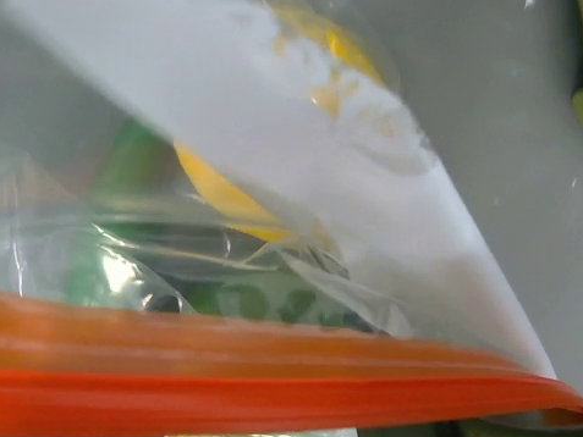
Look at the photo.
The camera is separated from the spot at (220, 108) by 18.9cm.
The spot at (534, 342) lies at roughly 22.4cm from the camera.
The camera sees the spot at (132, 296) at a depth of 19.9cm.
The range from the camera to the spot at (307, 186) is 19.7cm.
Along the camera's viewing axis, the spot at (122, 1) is 17.7cm out.
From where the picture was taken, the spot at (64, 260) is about 19.4cm away.
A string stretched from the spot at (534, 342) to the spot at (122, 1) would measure 22.8cm.
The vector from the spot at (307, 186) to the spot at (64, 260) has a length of 10.6cm.
